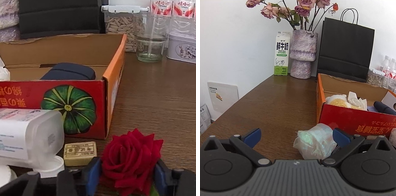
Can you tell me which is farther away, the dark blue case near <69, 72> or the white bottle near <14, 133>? dark blue case
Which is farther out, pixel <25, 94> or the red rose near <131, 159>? pixel <25, 94>
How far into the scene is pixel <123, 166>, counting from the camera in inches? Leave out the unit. 4.7
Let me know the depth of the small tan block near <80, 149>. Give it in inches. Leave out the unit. 7.0
